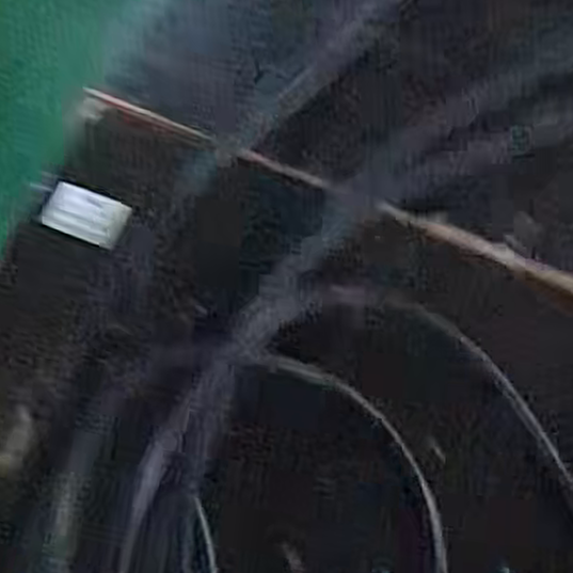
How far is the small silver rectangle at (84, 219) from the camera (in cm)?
51.2
